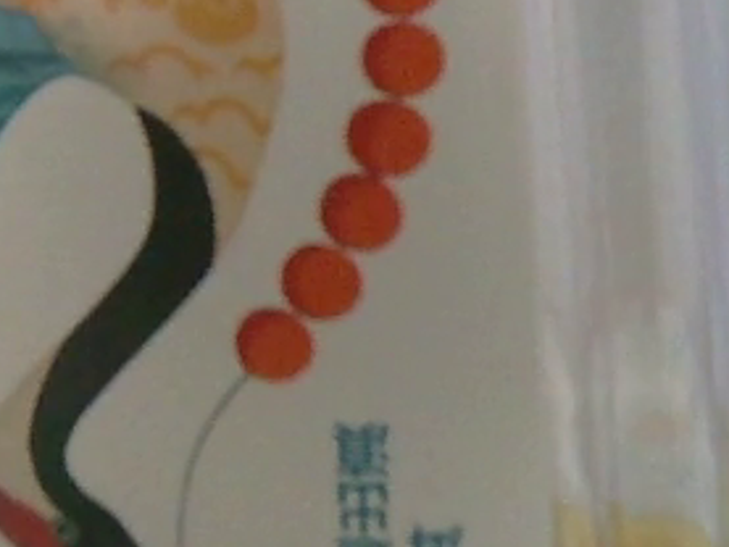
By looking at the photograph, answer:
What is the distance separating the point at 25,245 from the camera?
0.215ft

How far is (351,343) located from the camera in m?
0.068

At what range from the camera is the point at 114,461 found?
66 millimetres

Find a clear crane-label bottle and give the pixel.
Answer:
(196, 59)

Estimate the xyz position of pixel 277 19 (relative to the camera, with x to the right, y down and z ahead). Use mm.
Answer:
(-6, -17, 68)

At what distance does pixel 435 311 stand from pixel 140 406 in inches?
0.79

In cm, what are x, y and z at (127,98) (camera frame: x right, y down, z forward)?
(-1.6, -1.2, 6.7)

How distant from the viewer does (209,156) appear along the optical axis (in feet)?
0.221

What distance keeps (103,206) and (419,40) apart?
0.024 metres

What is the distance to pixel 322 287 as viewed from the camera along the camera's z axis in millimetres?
68

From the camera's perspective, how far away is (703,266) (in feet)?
1.357

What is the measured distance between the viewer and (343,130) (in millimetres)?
68

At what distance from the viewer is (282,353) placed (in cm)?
6.7
